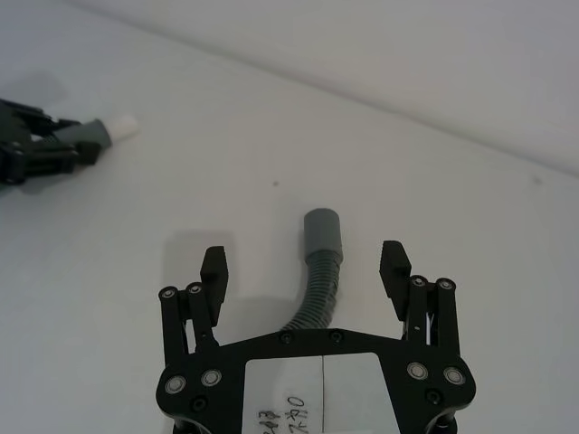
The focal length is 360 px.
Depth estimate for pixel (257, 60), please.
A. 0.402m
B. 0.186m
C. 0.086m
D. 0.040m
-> A
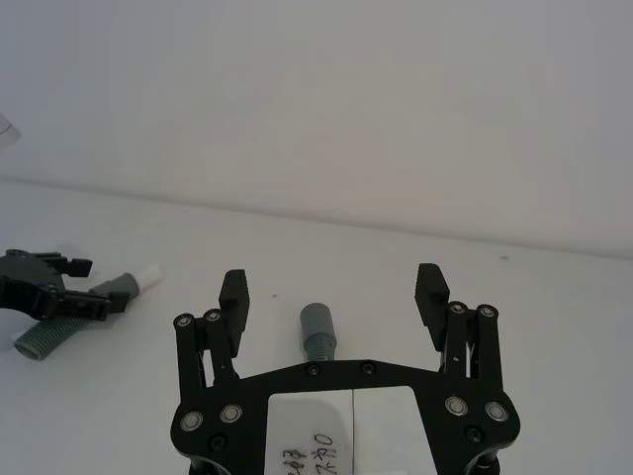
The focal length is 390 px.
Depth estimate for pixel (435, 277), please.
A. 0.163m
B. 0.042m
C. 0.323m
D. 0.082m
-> A
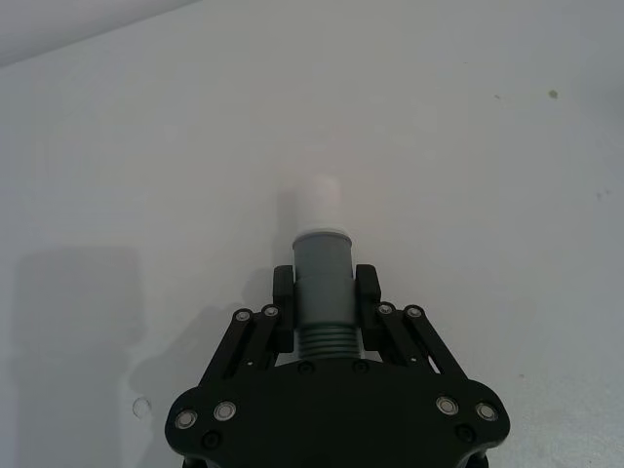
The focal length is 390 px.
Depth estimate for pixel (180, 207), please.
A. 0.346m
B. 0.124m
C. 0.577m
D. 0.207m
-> D
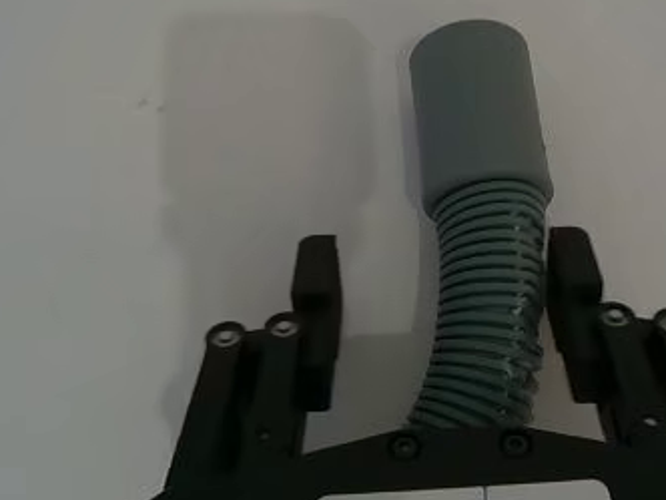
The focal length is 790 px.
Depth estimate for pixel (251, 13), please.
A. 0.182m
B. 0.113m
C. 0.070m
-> A
